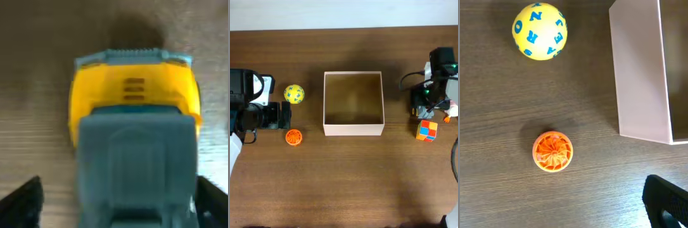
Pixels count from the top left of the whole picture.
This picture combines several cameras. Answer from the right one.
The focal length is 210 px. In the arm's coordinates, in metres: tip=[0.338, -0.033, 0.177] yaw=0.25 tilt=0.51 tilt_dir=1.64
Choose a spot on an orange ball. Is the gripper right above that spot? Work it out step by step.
Orange ball: at (553, 151)
Going straight down, the gripper lands at: (533, 147)
Offset right in the picture ≈ 0.025 m
Offset up in the picture ≈ -0.004 m
Picture right, in the arm's axes = (cos(yaw), sin(yaw)) = (cos(0.25), sin(0.25)) = (0.969, 0.247)
Picture up, in the arm's axes = (-sin(yaw), cos(yaw)) = (-0.247, 0.969)
Move = offset right × picture right + offset up × picture up = 0.025 × (0.969, 0.247) + (-0.004) × (-0.247, 0.969) = (0.025, 0.002) m
Goal = tip + move = (0.338, -0.033) + (0.025, 0.002) = (0.363, -0.031) m
Length of the move = √(0.025² + 0.002²) = 0.025 m
Lined up (within 0.02 m)? 0.025 ≥ 0.02, so no
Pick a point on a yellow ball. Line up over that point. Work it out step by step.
Yellow ball: at (539, 31)
Going straight down, the gripper lands at: (533, 147)
Offset right in the picture ≈ 0.004 m
Offset up in the picture ≈ 0.131 m
Picture right, in the arm's axes = (cos(yaw), sin(yaw)) = (cos(0.25), sin(0.25)) = (0.969, 0.247)
Picture up, in the arm's axes = (-sin(yaw), cos(yaw)) = (-0.247, 0.969)
Move = offset right × picture right + offset up × picture up = 0.004 × (0.969, 0.247) + 0.131 × (-0.247, 0.969) = (-0.028, 0.128) m
Goal = tip + move = (0.338, -0.033) + (-0.028, 0.128) = (0.310, 0.095) m
Length of the move = √((-0.028)² + 0.128²) = 0.131 m
Already lined up (within 0.02 m)? 0.131 ≥ 0.02, so no
